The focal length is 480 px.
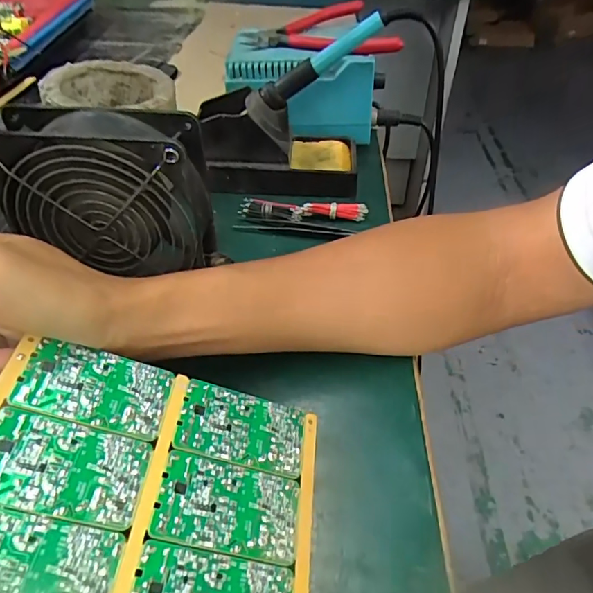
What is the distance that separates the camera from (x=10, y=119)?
28.3 centimetres

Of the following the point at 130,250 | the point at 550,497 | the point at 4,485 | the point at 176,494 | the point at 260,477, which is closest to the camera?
the point at 4,485

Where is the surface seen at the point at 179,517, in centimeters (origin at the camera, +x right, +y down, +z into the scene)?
(-4.8, 9.0, 19.5)

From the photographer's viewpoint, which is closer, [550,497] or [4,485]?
[4,485]

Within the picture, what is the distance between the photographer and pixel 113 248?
0.300 meters

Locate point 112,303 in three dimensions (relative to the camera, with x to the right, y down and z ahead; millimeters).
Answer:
(-87, 3, 225)

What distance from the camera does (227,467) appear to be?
217 millimetres

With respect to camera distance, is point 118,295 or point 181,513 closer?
point 181,513

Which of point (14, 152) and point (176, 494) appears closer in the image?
point (176, 494)

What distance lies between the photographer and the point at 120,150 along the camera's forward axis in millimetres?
253

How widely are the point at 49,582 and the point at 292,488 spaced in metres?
0.102

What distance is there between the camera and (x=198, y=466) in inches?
8.35

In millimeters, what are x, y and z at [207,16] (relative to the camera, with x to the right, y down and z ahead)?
(-148, -465, 794)

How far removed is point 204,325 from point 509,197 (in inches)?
81.97

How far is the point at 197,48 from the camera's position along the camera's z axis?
696 mm

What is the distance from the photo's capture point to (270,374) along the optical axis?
0.283 m

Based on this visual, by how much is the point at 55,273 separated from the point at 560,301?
27.2cm

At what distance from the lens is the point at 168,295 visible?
242mm

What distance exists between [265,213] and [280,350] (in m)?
0.155

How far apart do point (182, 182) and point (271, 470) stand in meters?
0.161

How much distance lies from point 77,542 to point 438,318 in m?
0.212

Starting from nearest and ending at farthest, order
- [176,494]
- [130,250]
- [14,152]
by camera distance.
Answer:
[176,494]
[14,152]
[130,250]

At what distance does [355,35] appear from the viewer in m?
0.385
